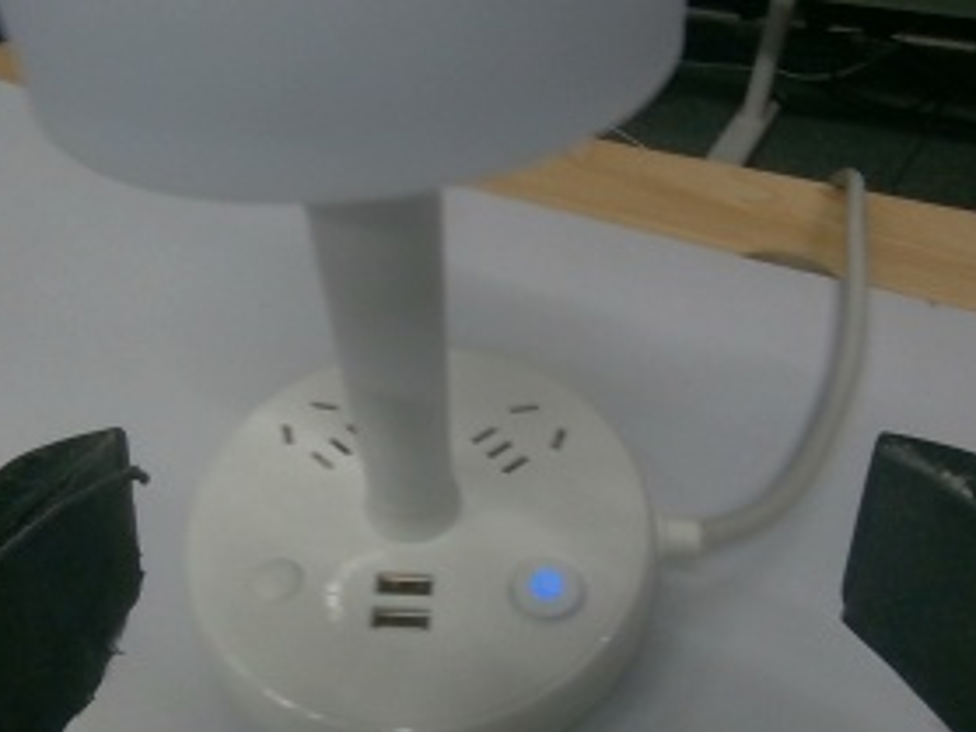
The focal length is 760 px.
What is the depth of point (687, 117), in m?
1.652
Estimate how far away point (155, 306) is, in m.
0.298
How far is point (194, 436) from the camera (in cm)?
25.1
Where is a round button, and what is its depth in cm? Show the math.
Location: (543, 583)
Endpoints: (512, 590), (582, 590)
Span in the image = 582 - 512 = 70 px
True span ≈ 1.5 cm
Distance = focal length · true span / span in the image = 760 · 1.5 / 70 = 16.3 cm
